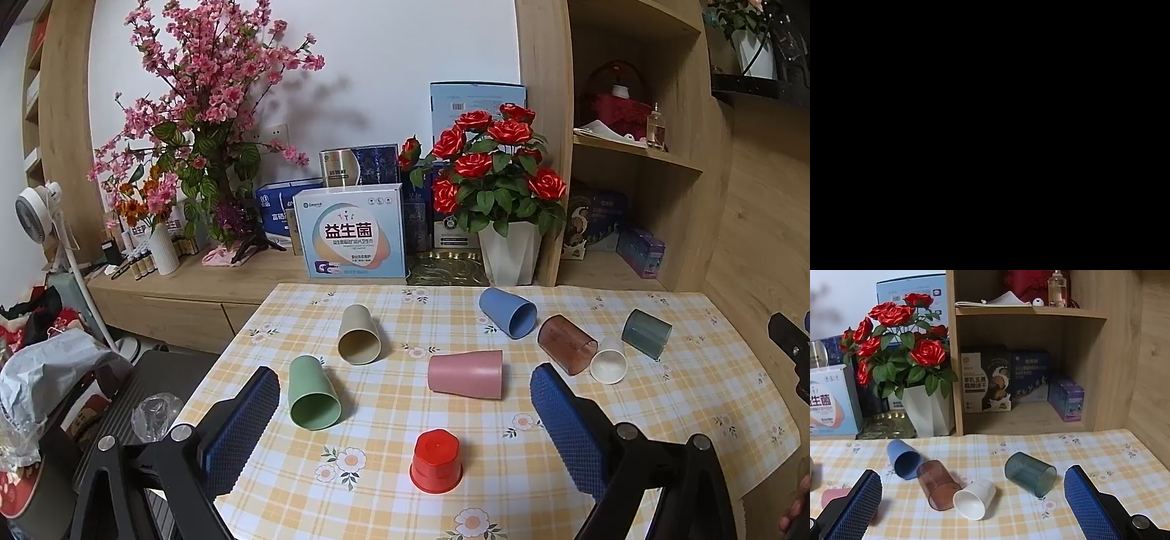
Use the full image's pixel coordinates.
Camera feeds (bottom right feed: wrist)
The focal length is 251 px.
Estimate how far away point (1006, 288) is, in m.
0.759
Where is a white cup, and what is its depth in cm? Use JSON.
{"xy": [975, 498], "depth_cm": 42.2}
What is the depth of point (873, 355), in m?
0.542
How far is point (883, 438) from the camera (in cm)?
76.0
